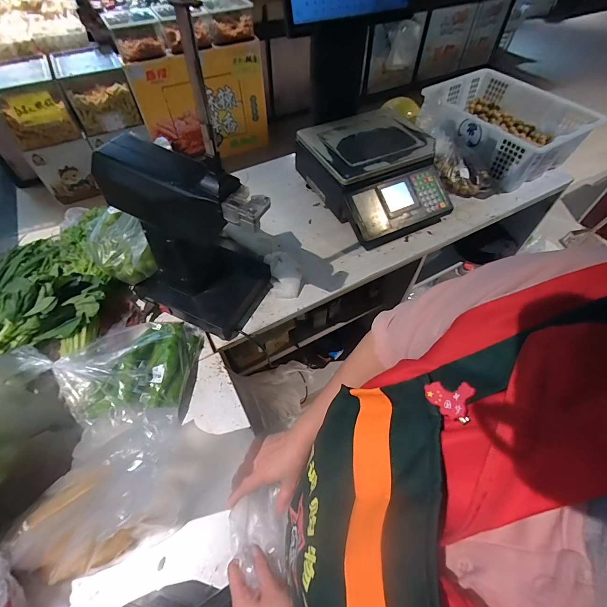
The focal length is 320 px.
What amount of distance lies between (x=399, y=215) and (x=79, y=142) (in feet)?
6.39

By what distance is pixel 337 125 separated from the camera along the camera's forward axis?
97.7 cm

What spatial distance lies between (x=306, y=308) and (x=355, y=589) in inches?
23.96

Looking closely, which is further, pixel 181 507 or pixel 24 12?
pixel 24 12

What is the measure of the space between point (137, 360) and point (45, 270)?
0.41m

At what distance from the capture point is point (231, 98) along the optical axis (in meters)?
2.10

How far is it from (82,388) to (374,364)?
54.6cm

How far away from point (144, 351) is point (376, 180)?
0.71 meters

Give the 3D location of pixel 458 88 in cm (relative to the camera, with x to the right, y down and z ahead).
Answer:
(53.5, -73.9, 111.2)

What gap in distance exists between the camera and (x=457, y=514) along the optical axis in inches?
7.53

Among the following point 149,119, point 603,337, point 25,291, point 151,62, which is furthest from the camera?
point 149,119

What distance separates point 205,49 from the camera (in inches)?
70.30

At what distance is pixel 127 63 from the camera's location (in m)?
1.72

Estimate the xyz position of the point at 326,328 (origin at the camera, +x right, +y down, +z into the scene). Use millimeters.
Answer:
(84, 92, 1167)

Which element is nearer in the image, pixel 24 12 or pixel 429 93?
pixel 429 93

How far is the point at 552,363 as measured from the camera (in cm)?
17.8

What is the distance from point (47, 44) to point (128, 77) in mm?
441

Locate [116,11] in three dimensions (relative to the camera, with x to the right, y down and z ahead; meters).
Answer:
(-1.019, -1.591, 1.764)

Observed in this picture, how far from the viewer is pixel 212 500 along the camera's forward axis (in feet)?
1.85

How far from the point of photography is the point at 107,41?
5.651 ft

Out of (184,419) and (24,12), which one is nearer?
(184,419)

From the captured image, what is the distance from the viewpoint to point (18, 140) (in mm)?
1721

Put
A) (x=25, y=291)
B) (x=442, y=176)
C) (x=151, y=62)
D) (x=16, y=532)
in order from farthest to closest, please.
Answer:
(x=151, y=62) > (x=442, y=176) > (x=25, y=291) > (x=16, y=532)
